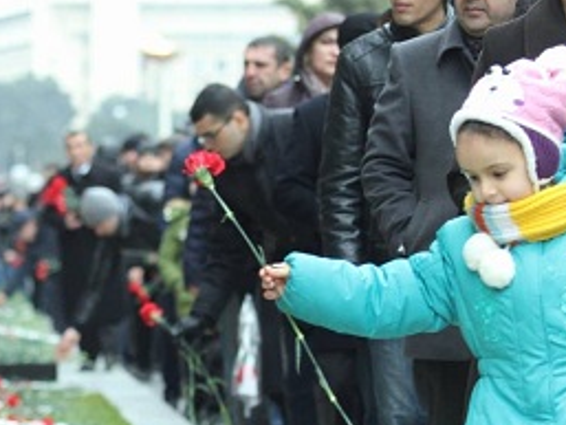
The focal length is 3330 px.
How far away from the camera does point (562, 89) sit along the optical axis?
299 inches

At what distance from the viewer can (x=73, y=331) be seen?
19202 mm

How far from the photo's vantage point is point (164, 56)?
30.4 meters

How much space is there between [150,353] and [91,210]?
15.9ft

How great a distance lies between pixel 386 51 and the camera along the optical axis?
11513mm

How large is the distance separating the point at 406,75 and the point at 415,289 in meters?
2.76

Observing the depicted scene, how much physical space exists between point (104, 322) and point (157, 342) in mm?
569

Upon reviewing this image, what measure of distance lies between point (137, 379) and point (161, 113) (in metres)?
36.4

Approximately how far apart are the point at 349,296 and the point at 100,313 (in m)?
18.1

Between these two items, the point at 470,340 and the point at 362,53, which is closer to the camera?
the point at 470,340

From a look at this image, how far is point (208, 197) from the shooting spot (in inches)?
604

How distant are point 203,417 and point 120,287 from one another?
18.2ft

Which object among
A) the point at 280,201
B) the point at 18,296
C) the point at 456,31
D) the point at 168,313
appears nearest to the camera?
the point at 456,31

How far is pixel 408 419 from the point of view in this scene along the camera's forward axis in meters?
11.5

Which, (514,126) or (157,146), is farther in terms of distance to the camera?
(157,146)

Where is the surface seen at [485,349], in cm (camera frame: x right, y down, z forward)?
(47, 31, 770)

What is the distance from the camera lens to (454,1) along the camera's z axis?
10.7 metres

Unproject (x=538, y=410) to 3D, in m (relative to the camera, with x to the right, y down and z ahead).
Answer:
(0.57, 0.45, 7.53)

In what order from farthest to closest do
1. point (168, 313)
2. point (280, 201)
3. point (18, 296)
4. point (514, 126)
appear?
point (18, 296), point (168, 313), point (280, 201), point (514, 126)

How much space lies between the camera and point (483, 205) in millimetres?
7665

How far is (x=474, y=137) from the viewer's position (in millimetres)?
7620

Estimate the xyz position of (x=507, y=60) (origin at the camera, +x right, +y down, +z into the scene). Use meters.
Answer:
(0.64, -0.43, 9.50)

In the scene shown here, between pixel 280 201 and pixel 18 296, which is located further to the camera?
pixel 18 296
